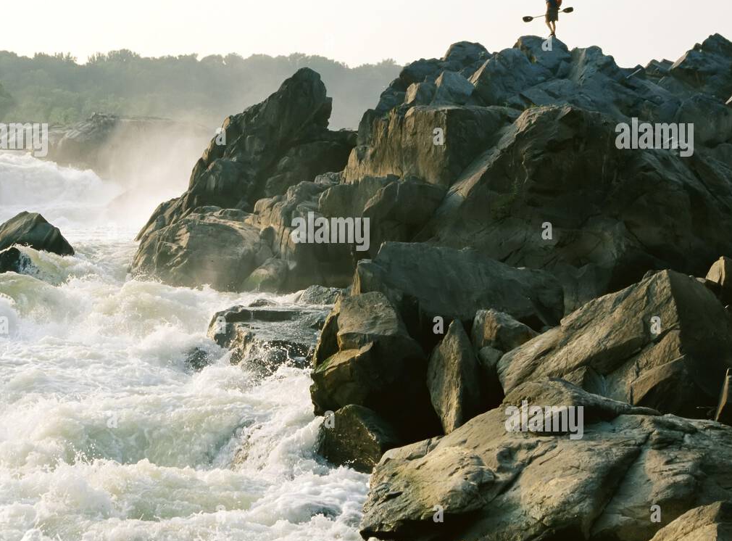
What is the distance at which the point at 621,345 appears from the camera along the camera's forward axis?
1364 centimetres

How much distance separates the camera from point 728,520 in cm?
892

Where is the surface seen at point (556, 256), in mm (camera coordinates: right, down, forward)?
(4500, -334, 24124)

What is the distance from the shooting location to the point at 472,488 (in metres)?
11.2

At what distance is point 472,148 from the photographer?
87.3 feet

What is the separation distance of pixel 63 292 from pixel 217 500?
1373 cm

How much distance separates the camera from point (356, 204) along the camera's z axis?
2662 centimetres

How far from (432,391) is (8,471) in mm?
6161

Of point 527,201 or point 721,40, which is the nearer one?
point 527,201

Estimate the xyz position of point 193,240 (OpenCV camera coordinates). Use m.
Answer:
(-5.20, -0.91, 30.41)

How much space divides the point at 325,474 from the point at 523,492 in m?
4.11

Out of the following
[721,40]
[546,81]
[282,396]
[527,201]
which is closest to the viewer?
[282,396]

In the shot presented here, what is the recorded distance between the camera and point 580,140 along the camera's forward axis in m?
24.4

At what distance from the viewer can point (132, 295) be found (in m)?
25.4

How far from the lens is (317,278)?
91.1 feet

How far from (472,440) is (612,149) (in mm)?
13810

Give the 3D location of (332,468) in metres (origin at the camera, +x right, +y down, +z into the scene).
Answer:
(-0.49, 2.86, 14.64)

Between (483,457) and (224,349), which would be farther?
(224,349)

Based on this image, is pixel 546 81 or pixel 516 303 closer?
pixel 516 303

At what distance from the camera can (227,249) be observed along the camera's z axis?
2984 cm

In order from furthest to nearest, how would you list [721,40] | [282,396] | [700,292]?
[721,40]
[282,396]
[700,292]

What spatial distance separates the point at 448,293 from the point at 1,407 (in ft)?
26.0

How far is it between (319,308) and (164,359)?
3.68m
